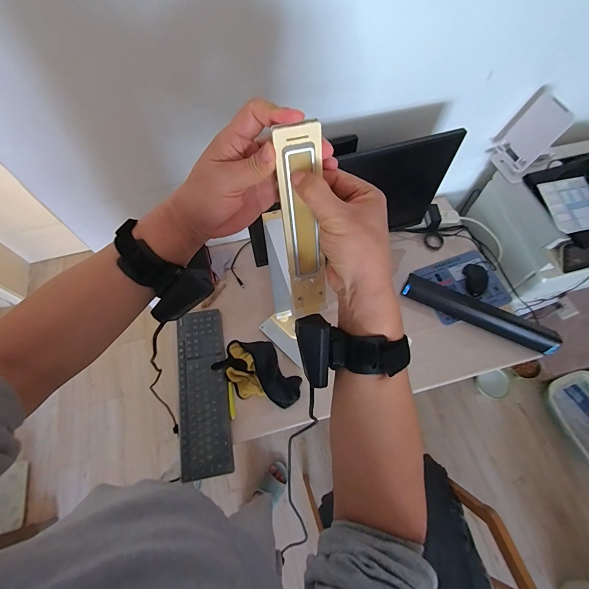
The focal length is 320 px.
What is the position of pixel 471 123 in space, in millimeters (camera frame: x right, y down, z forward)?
(498, -481, 892)

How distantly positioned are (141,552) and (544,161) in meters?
1.248

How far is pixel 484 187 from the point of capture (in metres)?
1.074

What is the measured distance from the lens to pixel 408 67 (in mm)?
680

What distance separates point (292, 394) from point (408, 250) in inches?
25.68

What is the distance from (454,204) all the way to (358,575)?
47.88 inches

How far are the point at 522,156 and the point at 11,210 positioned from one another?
228.5cm

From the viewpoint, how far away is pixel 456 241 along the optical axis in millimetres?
1087

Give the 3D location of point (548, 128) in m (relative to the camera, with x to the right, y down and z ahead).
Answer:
(0.655, -0.428, 0.821)

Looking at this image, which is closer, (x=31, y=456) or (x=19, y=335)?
(x=19, y=335)

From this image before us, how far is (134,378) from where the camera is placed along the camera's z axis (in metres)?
1.655

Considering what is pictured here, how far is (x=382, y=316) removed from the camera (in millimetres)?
287

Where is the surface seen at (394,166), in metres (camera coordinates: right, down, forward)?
(0.236, -0.304, 0.752)

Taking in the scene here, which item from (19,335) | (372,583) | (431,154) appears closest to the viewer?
(372,583)

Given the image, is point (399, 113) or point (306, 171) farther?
point (399, 113)

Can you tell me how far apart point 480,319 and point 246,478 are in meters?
1.197

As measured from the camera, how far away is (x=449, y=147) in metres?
0.753

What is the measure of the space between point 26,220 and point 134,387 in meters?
1.120

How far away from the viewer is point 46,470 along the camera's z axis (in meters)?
1.493

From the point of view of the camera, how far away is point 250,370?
0.843 metres

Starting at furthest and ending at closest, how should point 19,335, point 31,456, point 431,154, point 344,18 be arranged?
1. point 31,456
2. point 431,154
3. point 344,18
4. point 19,335

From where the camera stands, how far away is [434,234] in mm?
1057

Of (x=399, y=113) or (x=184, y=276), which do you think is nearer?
(x=184, y=276)
